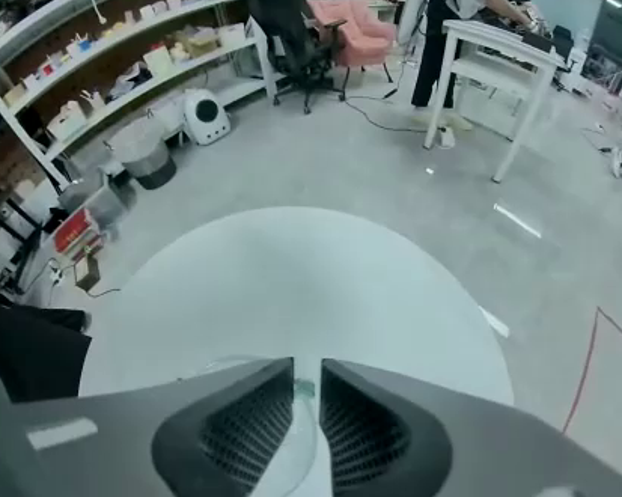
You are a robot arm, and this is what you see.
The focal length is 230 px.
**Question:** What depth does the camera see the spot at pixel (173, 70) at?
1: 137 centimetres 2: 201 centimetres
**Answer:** 1

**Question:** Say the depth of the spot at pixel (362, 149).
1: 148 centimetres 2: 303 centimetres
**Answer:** 1

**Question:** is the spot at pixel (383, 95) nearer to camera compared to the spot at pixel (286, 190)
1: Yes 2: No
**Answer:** 2

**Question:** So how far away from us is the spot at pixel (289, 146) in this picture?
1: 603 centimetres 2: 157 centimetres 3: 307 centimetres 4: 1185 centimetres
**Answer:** 2

